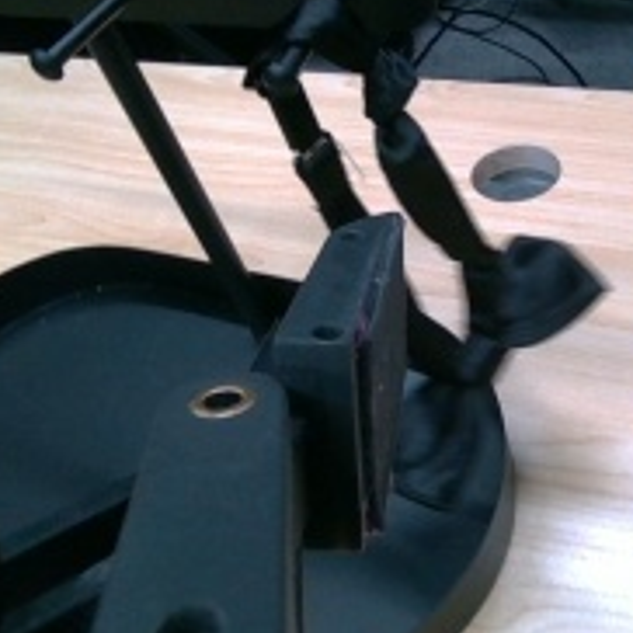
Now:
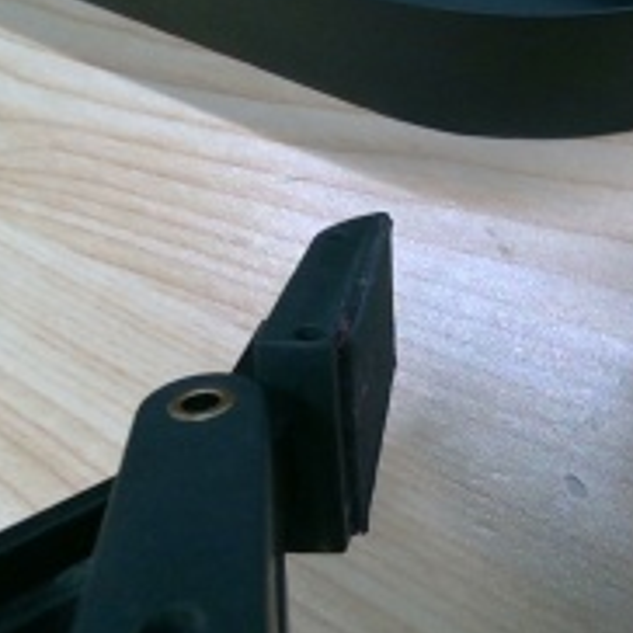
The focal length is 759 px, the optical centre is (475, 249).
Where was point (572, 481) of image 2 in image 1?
out of view
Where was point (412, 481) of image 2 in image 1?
out of view
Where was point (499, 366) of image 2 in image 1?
out of view
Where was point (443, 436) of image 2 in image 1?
out of view
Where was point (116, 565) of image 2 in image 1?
on the gripper
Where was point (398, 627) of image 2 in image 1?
out of view
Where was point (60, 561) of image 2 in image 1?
on the gripper
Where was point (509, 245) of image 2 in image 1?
out of view
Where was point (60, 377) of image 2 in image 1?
out of view
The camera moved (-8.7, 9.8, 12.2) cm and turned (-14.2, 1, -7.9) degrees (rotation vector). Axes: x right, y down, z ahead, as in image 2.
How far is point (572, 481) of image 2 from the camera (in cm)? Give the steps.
Match in image 1: out of view, so can't triangulate
Depth by eye: about 11.0 cm
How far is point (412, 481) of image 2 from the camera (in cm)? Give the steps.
Match in image 1: out of view, so can't triangulate
Depth by eye: about 11.1 cm
